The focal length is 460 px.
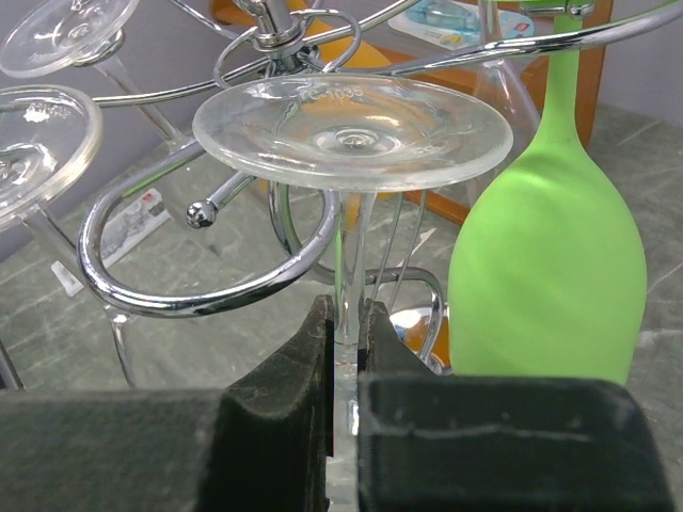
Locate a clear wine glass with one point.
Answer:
(351, 128)

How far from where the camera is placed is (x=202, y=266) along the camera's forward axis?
58.6 cm

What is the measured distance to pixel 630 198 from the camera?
1.520 feet

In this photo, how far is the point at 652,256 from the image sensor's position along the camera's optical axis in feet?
1.373

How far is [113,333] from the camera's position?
0.556 metres

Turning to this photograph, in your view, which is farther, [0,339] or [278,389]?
[0,339]

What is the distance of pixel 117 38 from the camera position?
0.650ft

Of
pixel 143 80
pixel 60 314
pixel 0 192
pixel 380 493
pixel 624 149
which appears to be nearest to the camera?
pixel 380 493

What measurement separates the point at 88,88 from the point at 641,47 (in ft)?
2.414

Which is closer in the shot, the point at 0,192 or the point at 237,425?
the point at 237,425

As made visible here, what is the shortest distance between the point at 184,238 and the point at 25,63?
441 mm

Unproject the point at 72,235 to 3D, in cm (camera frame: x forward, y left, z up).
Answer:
(69.7, 38.9, 3.0)

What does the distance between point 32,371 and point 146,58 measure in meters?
0.478

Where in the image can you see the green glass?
(549, 256)

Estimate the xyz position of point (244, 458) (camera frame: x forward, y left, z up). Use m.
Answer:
(0.040, 0.008, -0.017)

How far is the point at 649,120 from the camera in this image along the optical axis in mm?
520

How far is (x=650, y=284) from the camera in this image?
15.86 inches

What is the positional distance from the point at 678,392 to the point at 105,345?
57.6 cm

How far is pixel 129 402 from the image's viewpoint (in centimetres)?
3.4
